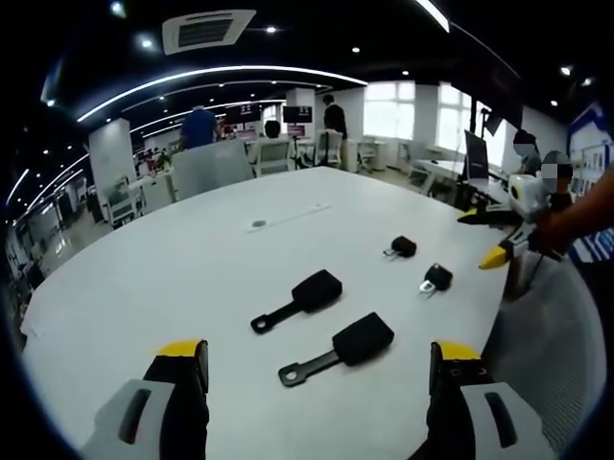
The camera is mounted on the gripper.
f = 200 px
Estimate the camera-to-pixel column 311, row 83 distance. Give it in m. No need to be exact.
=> 4.5 metres
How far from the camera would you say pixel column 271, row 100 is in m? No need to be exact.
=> 5.3 metres
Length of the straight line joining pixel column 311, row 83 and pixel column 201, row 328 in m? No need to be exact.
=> 6.5 metres
